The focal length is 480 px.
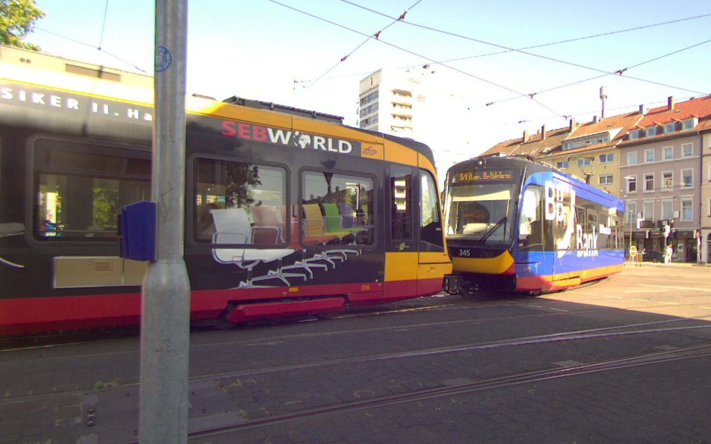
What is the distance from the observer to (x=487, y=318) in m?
8.18

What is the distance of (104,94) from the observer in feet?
20.8

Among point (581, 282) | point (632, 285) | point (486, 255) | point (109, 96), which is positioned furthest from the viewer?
point (581, 282)

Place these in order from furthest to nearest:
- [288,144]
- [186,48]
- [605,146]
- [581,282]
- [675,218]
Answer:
1. [605,146]
2. [675,218]
3. [581,282]
4. [288,144]
5. [186,48]

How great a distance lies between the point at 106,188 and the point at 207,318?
3.04 m

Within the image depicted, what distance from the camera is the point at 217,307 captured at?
7.03 metres

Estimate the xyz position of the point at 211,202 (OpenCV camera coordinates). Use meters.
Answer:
(-2.05, -0.26, 7.01)

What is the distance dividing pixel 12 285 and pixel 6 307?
0.25 m

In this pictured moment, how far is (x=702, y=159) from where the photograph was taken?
174 ft

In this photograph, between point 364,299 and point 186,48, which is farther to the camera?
point 364,299

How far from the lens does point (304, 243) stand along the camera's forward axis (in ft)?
25.7

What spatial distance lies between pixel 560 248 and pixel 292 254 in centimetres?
813

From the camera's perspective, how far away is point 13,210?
5704 mm

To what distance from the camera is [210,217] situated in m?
7.03

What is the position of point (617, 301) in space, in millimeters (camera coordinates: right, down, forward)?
(5994, 1752, 10774)

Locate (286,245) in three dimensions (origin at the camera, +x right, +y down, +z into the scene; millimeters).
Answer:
(-1075, 349, 7612)

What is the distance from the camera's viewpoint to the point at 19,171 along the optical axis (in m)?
5.76

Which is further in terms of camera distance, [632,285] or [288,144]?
[632,285]

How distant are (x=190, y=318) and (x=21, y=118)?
3.64m

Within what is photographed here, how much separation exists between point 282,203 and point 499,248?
5552mm

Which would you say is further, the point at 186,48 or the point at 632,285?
the point at 632,285

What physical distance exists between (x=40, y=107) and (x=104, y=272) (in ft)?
6.50

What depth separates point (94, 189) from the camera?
8.40 metres
